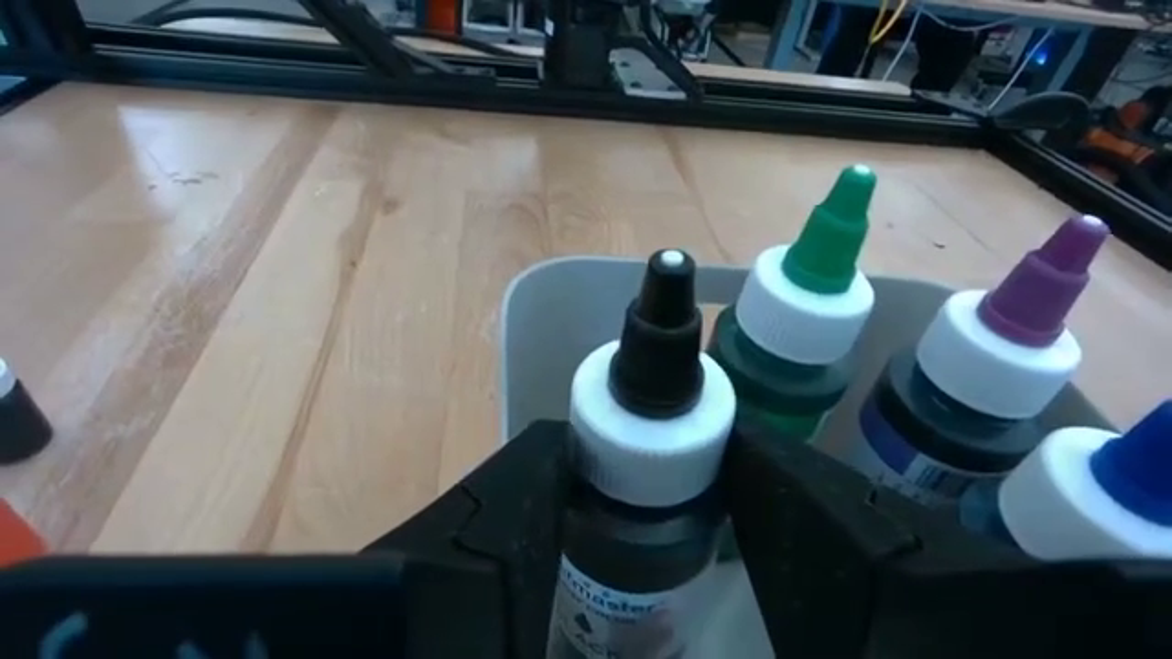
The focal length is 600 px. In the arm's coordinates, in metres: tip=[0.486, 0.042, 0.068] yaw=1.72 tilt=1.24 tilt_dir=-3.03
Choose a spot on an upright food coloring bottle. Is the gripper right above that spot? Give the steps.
Upright food coloring bottle: pixel (645, 465)
Going straight down, the gripper lands at: (646, 433)
Error right in the picture ≈ -0.004 m
Error up in the picture ≈ -0.018 m
Picture right, in the arm's axes = (cos(yaw), sin(yaw)) = (cos(1.72), sin(1.72)) = (-0.149, 0.989)
Picture up, in the arm's axes = (-sin(yaw), cos(yaw)) = (-0.989, -0.149)
Move = error right × picture right + error up × picture up = -0.004 × (-0.149, 0.989) + (-0.018) × (-0.989, -0.149) = (0.018, -0.001) m
Target = tip + move = (0.486, 0.042) + (0.018, -0.001) = (0.504, 0.041) m
Length of the move = √(0.018² + (-0.001)²) = 0.018 m
Lined up (within 0.02 m)? 0.018 < 0.02, so yes
